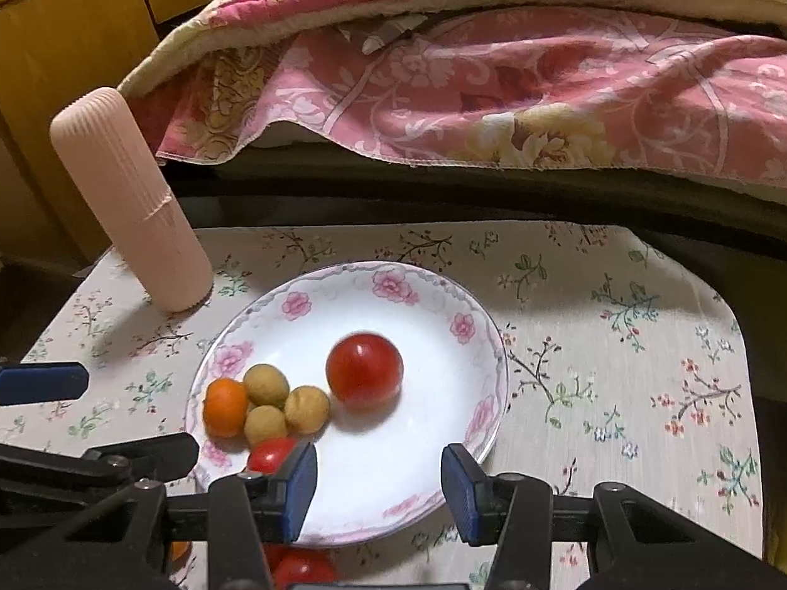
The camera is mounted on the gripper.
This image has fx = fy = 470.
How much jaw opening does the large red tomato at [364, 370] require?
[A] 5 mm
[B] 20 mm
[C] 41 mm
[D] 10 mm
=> C
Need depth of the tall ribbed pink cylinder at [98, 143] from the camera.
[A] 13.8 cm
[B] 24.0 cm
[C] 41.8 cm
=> B
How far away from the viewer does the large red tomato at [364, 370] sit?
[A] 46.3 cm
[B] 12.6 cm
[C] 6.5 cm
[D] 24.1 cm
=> D
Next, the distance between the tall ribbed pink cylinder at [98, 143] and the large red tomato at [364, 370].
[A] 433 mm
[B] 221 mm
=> B
